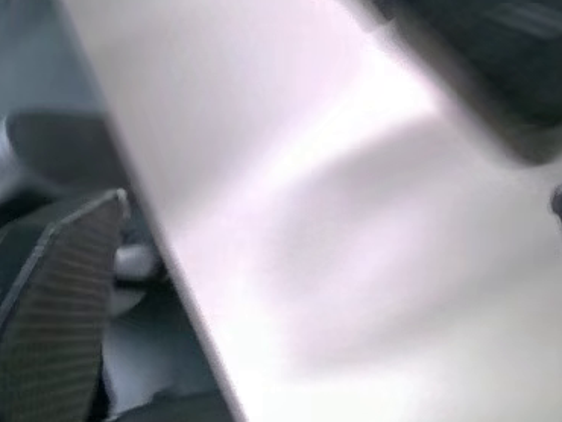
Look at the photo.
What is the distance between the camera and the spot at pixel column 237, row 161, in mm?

About 222 millimetres from the camera.

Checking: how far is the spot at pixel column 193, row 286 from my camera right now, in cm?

The camera is 20.8 centimetres from the spot at pixel column 193, row 286.

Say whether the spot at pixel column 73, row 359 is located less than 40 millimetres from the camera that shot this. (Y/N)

N

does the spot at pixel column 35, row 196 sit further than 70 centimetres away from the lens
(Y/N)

N

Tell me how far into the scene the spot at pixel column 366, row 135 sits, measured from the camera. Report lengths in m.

About 0.208 metres.

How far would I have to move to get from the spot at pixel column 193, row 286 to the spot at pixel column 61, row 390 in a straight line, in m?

0.134 metres or so.

